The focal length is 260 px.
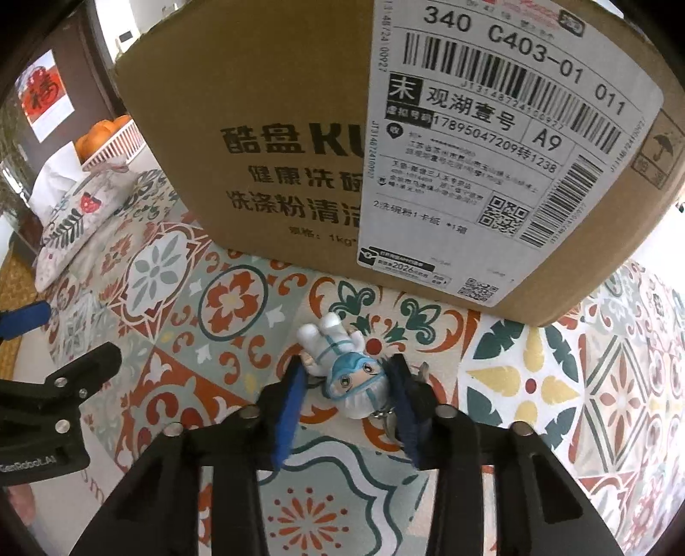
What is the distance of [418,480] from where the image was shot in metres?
0.10

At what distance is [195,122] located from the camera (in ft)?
0.25

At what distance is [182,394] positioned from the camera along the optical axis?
12.7 cm

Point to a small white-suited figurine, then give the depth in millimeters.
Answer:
(346, 368), 103 millimeters

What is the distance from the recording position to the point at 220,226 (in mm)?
148

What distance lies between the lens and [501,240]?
83 mm

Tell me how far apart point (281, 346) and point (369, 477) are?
8.1cm

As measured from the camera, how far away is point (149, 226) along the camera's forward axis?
20.9cm

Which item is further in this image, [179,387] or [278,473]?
[179,387]

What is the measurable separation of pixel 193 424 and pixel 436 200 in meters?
0.16

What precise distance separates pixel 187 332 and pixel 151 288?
6.3 cm

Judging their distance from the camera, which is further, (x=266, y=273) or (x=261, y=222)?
(x=266, y=273)

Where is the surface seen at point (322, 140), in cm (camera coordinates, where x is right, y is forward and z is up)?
(-0.8, 7.3, 4.9)

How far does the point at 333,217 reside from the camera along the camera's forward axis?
0.11 metres

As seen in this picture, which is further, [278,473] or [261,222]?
[261,222]

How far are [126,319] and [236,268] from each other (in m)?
0.11

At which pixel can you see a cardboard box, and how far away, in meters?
[300,128], 0.071 meters

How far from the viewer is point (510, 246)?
0.272ft

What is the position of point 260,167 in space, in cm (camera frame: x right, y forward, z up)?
(-3.4, 9.2, 5.0)
